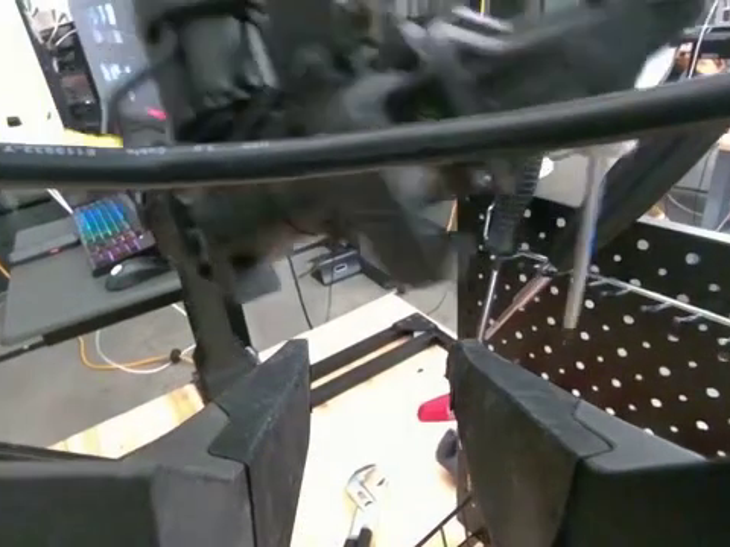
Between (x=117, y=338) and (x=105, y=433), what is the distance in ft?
5.991

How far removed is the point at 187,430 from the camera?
0.063 metres

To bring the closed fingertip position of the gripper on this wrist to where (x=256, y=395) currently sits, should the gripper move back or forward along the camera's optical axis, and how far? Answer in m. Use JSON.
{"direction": "back", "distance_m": 0.035}

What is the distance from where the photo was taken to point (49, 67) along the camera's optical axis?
2.267 m

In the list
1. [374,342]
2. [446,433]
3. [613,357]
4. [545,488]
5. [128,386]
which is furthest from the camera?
[128,386]

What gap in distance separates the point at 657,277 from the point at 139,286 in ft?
2.942

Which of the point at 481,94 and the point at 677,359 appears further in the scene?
the point at 677,359

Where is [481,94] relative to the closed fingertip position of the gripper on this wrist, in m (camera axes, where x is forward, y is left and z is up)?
(0.056, -0.034, 0.078)

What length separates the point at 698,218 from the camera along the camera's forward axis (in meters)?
2.834

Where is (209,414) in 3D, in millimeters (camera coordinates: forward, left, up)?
(68, 22, -20)

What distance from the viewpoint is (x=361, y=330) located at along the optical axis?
94.2 centimetres

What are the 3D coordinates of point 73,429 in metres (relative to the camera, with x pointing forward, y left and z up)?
(1.864, 1.146, -0.613)

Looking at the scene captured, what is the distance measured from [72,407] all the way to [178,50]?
2.180 metres

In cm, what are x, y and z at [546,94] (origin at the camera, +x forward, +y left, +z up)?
(16.7, -6.0, 6.0)

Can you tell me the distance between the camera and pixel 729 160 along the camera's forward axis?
88.08 inches

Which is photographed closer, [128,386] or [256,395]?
[256,395]

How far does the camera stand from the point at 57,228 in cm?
124.9

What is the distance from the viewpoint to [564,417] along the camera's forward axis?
7.0 cm

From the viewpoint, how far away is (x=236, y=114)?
0.230 m

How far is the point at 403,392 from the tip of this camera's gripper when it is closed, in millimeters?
709

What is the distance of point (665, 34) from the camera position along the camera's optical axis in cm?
15.9

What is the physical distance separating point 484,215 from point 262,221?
202mm

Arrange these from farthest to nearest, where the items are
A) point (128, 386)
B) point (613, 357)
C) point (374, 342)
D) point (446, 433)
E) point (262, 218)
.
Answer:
1. point (128, 386)
2. point (374, 342)
3. point (446, 433)
4. point (613, 357)
5. point (262, 218)

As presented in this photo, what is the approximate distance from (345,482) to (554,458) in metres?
0.646

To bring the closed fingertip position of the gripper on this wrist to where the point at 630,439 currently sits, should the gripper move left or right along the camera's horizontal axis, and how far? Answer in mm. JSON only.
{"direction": "right", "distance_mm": 29}

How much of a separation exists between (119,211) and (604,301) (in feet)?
3.972

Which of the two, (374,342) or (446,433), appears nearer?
(446,433)
